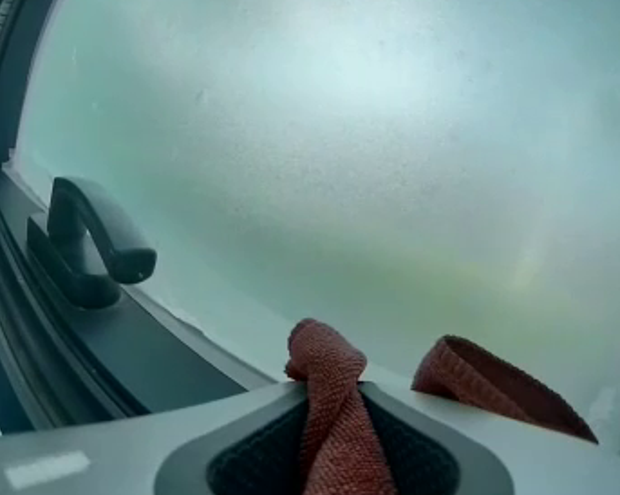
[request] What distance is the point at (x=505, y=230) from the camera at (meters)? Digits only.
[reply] 0.083
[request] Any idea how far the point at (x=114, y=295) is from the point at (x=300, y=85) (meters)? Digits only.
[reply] 0.151
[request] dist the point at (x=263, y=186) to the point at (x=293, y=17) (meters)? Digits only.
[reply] 0.082
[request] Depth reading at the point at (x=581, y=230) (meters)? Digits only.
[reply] 0.071
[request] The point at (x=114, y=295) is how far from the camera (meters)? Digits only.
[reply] 0.146
